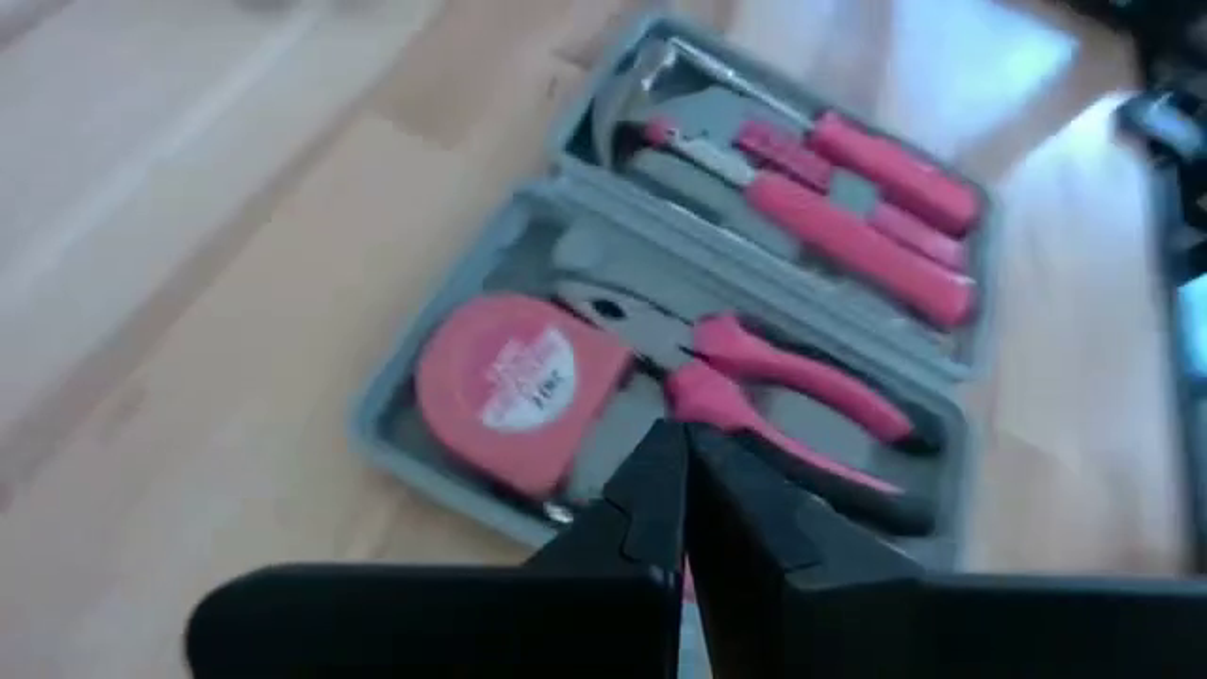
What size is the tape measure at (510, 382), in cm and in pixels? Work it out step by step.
Real span: about 6.1 cm
Edge pixels: (432, 337), (589, 428)
Span in the image = sqrt((589 - 432)^2 + (428 - 337)^2) = 181 px
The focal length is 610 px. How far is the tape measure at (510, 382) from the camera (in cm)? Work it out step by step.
Depth = focal length * real span / span in the image = 610 * 6.1 / 181 = 20.6 cm
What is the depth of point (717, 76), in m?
0.300
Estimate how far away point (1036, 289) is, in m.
0.323
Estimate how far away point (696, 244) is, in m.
0.251
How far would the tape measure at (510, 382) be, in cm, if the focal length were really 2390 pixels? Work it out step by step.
Depth = focal length * real span / span in the image = 2390 * 6.1 / 181 = 80.5 cm
